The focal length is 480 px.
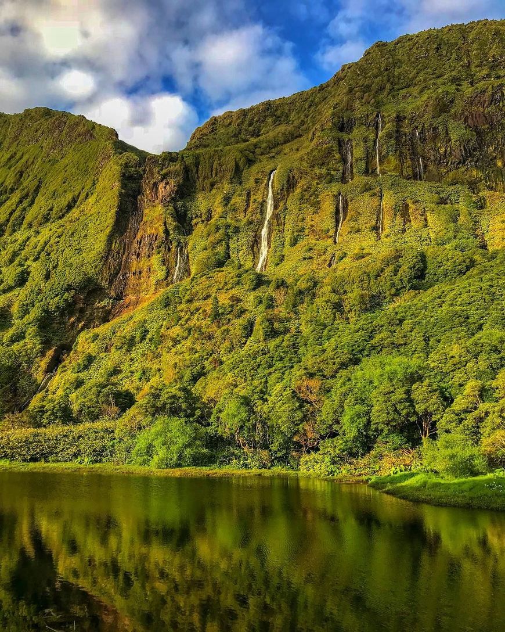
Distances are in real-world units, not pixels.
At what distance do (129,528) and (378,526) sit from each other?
13789 millimetres

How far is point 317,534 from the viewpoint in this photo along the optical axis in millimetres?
24984

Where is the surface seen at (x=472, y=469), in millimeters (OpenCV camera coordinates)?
(18518, 12907, 40062)

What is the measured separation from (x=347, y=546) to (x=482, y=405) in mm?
29228

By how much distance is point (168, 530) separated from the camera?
25.5 m

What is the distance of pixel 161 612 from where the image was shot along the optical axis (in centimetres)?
1503

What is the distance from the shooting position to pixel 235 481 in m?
47.5

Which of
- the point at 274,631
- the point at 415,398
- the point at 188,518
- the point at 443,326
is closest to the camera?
the point at 274,631

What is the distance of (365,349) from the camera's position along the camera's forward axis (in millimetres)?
68812

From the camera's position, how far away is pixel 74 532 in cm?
2448

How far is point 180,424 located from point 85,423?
2135 centimetres

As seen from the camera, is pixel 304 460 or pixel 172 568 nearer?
pixel 172 568

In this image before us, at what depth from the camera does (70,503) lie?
3322 centimetres

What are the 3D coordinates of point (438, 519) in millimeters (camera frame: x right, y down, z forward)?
(11455, 12491, 29344)

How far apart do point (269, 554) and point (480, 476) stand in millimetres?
25571

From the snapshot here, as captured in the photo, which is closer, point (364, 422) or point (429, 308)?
point (364, 422)

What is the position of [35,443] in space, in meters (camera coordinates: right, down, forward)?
(-30.17, 17.73, 66.31)

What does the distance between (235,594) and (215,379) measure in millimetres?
58687

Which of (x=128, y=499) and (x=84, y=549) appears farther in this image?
(x=128, y=499)

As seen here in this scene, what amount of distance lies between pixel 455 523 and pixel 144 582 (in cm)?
1926

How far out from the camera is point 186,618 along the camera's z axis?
14523 mm

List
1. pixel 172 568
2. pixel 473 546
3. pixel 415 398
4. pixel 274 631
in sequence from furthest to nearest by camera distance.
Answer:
pixel 415 398 → pixel 473 546 → pixel 172 568 → pixel 274 631

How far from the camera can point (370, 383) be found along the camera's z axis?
189 feet
